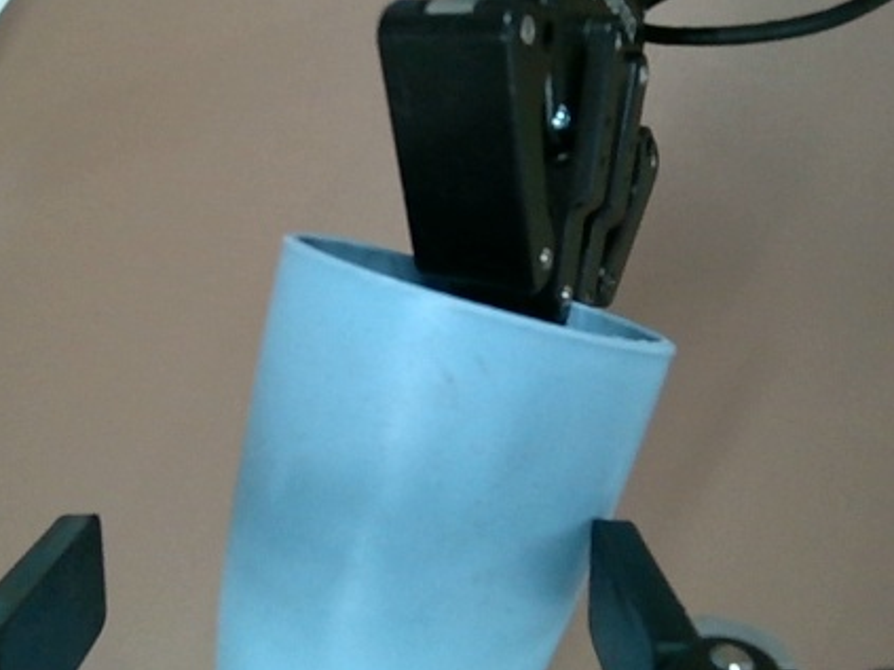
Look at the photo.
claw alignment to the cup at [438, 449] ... 1.8 cm to the right, 3.0 cm up.
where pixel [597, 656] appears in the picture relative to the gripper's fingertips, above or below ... Below.
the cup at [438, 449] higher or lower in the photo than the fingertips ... Higher.
